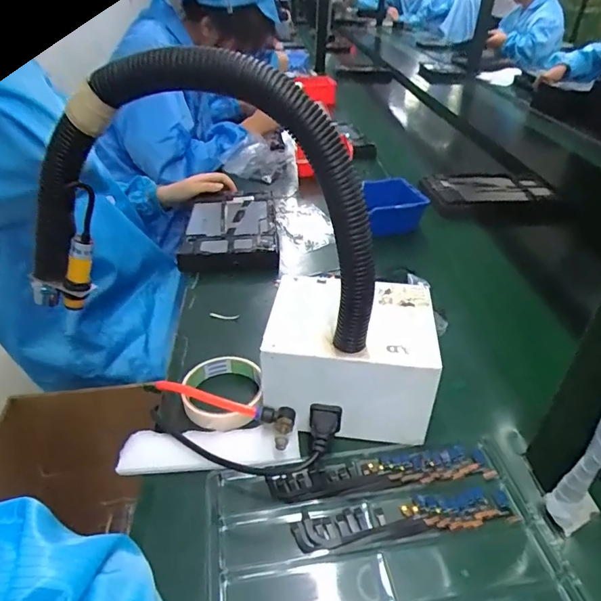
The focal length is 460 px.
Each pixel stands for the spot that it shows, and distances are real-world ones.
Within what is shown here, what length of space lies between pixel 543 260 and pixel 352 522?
730 mm

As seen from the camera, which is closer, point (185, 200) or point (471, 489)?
point (471, 489)

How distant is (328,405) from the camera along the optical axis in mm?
424

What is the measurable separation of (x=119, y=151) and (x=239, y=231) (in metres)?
0.462

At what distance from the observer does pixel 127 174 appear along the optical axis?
3.672 feet

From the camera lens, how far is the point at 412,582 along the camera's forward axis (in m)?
0.336

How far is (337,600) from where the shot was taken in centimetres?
32.9

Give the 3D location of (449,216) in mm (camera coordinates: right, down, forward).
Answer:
(264, -148, 816)

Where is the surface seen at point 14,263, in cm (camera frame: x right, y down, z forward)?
(-39.6, -5.1, 63.7)

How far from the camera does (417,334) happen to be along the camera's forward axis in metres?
0.413

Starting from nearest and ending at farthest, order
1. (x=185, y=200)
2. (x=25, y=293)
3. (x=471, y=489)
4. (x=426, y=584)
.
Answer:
1. (x=426, y=584)
2. (x=471, y=489)
3. (x=25, y=293)
4. (x=185, y=200)

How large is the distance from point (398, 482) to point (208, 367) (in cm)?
23.2

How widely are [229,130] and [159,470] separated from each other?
2.734ft

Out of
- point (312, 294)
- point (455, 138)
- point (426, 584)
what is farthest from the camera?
point (455, 138)

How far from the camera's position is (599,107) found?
1.577 m

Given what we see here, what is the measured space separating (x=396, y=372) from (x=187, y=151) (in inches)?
31.48

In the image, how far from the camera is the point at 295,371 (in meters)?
0.406

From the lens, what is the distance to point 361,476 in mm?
409

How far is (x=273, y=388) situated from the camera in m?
0.424

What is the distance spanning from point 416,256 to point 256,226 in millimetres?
277

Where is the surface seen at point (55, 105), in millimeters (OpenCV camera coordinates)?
(-222, -178, 418)

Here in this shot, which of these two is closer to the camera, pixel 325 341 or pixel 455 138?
pixel 325 341
